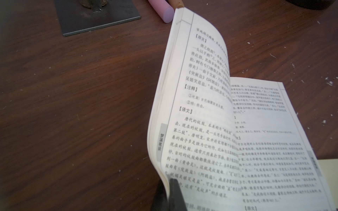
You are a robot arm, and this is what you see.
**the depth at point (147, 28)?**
22.8 cm.

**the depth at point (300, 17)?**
28.6 cm.

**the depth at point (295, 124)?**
17.6 cm.

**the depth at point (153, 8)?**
25.1 cm.

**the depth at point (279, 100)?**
19.0 cm.

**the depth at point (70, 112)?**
15.8 cm.

